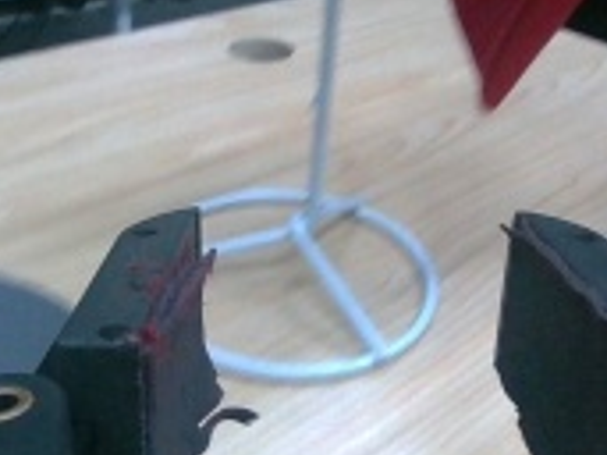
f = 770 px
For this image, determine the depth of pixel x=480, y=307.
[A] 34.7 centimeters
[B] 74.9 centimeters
A
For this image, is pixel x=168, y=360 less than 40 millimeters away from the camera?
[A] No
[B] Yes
A
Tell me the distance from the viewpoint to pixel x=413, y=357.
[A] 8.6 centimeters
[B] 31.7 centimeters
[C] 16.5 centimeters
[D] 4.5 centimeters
B
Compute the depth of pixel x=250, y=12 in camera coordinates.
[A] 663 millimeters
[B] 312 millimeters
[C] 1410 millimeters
A
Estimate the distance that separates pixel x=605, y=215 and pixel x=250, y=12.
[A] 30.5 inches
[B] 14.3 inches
B
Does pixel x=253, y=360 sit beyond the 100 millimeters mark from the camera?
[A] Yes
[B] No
A
